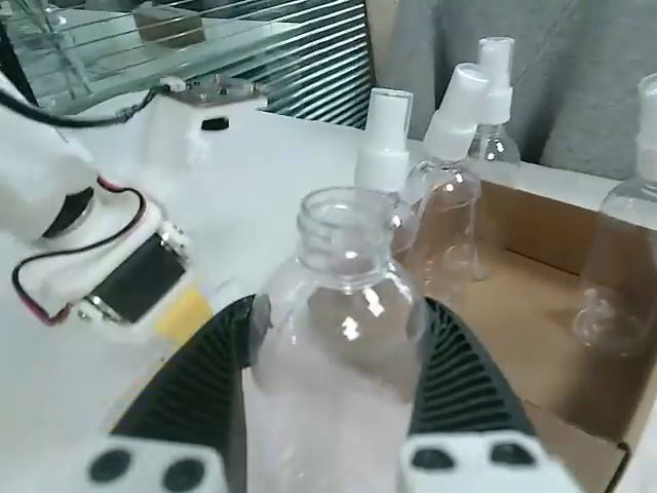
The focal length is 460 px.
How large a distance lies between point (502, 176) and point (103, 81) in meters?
0.669

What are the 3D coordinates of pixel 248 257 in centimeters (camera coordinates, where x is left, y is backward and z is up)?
(7.1, -36.5, -0.8)

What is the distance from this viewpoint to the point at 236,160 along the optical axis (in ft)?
1.749

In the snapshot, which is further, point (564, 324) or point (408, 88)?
point (408, 88)

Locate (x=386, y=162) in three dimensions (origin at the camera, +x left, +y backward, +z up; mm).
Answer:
(-20, -198, 36)

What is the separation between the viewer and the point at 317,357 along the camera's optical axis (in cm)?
11.2

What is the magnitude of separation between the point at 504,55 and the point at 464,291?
142 millimetres

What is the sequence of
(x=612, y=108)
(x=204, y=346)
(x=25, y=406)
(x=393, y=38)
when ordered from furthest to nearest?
(x=393, y=38)
(x=612, y=108)
(x=25, y=406)
(x=204, y=346)

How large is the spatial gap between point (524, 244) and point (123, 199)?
24.7 centimetres

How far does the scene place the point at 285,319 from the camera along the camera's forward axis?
11.3 centimetres

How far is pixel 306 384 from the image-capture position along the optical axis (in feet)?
0.377

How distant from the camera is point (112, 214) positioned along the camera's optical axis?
0.199 m

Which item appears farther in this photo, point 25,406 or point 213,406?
point 25,406

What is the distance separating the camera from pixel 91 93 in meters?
0.706

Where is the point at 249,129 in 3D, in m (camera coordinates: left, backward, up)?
(0.121, -0.627, 0.158)

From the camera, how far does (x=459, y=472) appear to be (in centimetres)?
7.2

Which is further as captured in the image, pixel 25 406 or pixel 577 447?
pixel 25 406

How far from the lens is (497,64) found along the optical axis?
0.774 feet

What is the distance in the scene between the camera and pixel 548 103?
0.407 meters

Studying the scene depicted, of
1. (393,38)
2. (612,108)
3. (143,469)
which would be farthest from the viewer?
(393,38)

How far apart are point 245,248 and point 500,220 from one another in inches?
7.73

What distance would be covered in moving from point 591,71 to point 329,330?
14.22 inches

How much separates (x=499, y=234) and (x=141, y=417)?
0.920 feet
